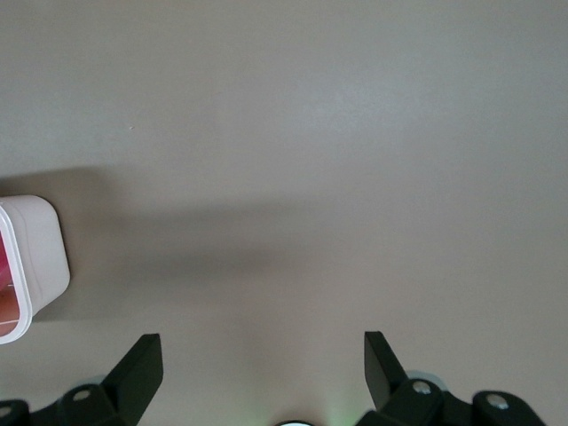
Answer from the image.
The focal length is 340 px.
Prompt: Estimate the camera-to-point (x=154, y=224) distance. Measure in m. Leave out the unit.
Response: 0.618

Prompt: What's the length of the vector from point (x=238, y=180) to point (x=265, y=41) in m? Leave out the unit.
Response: 0.230

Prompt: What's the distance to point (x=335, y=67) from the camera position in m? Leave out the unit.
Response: 0.551

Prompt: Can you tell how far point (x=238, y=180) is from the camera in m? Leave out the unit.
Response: 0.595

